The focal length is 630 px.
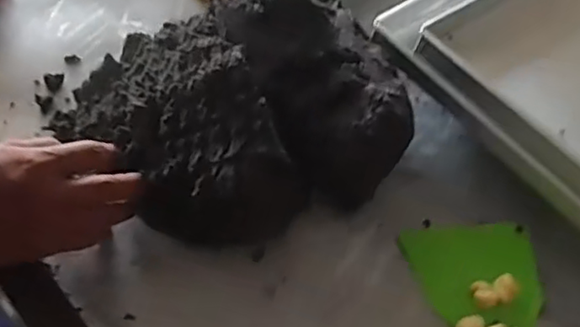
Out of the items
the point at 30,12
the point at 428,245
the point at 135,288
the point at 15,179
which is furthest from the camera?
the point at 30,12

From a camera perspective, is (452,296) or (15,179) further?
(452,296)

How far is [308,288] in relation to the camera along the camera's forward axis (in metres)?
0.532

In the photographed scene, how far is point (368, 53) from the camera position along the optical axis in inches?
22.63

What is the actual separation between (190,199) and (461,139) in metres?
0.303

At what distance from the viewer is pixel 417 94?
26.57 inches

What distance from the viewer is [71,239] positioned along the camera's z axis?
1.592 ft

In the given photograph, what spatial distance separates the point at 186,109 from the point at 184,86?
0.066 ft

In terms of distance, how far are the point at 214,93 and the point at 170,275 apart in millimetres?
154

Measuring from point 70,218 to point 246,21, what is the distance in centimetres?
22.6

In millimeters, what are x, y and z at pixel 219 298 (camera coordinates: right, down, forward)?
(-59, 112, 514)

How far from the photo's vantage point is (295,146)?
55.1cm

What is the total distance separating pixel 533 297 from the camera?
21.38 inches

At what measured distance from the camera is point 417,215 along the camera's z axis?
58.0 cm

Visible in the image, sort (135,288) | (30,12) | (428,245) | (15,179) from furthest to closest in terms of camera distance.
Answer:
1. (30,12)
2. (428,245)
3. (135,288)
4. (15,179)

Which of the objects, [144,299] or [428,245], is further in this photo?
[428,245]

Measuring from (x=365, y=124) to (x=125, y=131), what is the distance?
20.7 centimetres

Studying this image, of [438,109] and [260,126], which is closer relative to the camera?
[260,126]

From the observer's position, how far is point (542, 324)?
1.770 feet

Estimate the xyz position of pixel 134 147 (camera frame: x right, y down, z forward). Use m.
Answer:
(-0.134, -0.013, 0.538)

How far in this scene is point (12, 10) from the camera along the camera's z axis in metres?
0.648

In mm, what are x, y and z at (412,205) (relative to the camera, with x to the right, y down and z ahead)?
(112, 39, 583)

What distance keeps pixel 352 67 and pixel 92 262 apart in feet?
0.900
